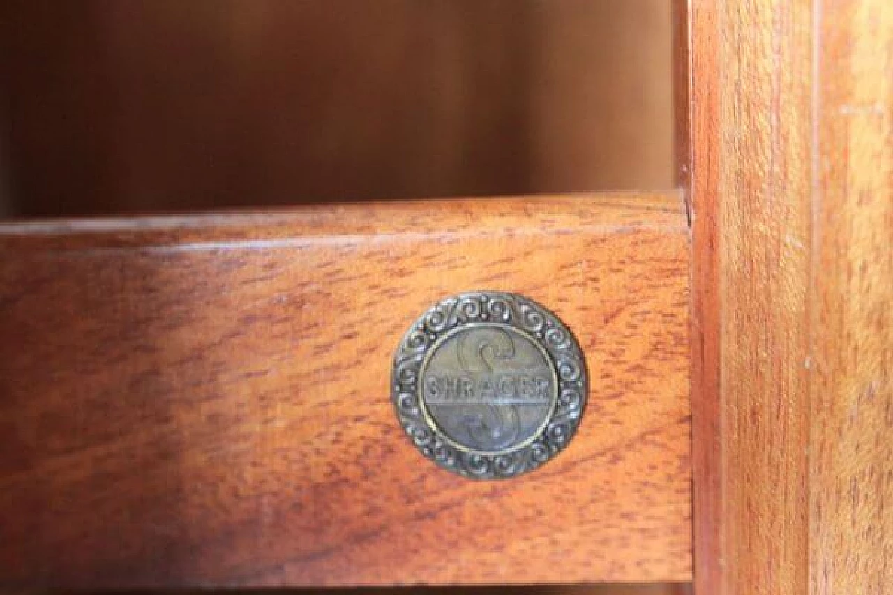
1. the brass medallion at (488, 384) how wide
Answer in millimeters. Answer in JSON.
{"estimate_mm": 25}
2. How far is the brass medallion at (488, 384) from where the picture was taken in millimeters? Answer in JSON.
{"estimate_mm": 225}
